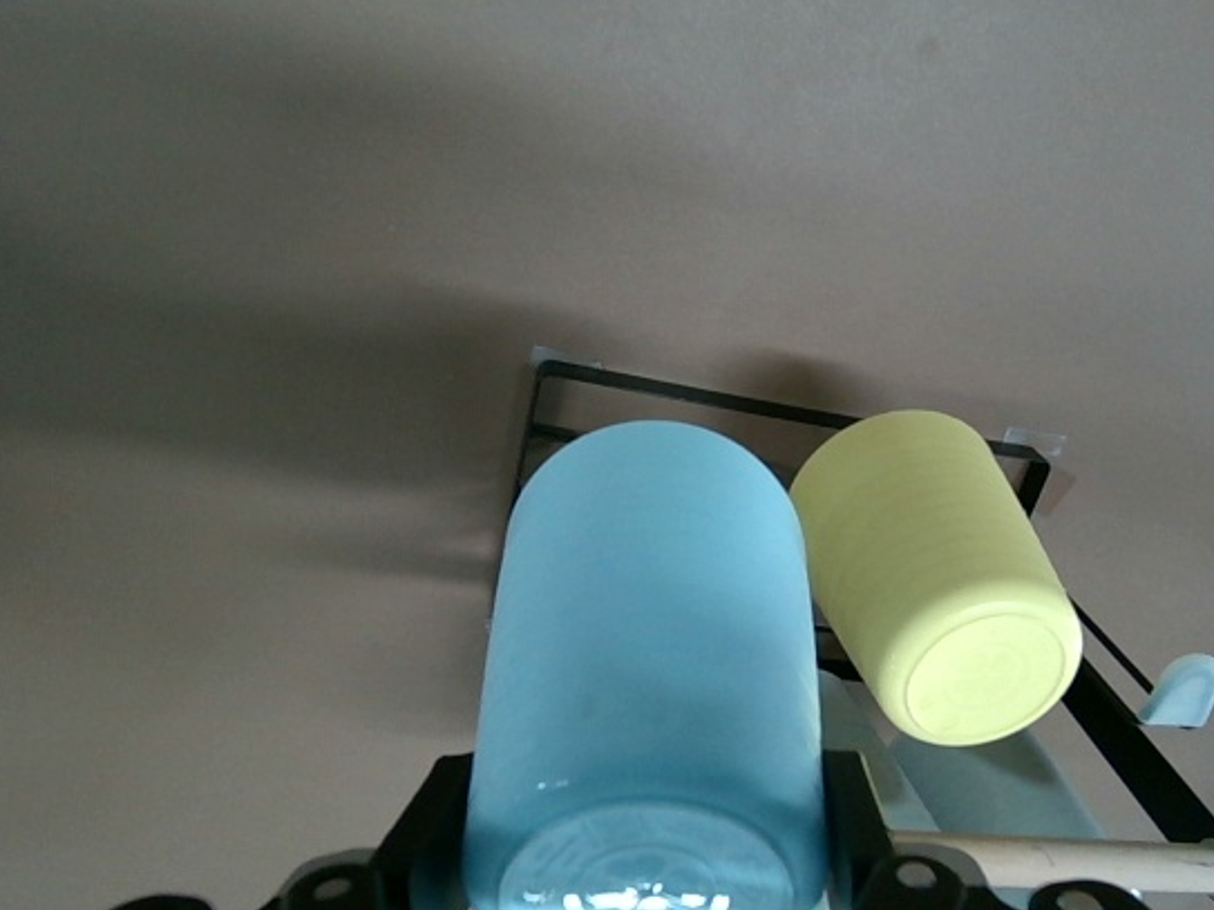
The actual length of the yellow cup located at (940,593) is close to 0.10 m.
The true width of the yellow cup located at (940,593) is 0.06 m.
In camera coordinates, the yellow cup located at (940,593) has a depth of 0.22 m.
